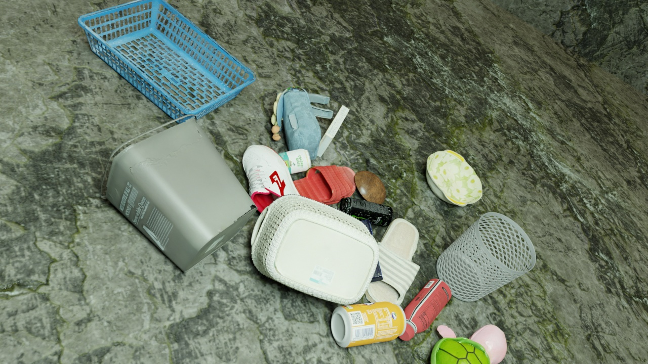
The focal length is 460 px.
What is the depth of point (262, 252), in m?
0.969
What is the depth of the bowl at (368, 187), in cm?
121.8
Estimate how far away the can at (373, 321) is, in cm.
94.4
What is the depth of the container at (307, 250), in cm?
91.5
